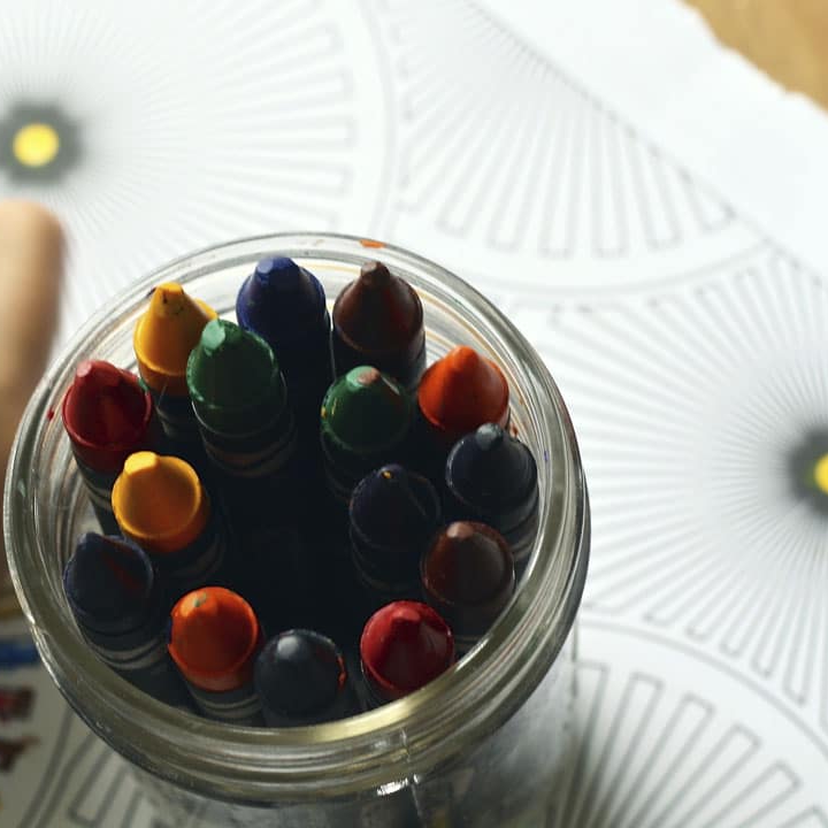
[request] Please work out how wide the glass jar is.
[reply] 0.08 metres
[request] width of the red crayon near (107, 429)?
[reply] 0.01 metres
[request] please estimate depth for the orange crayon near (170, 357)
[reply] 0.23 metres
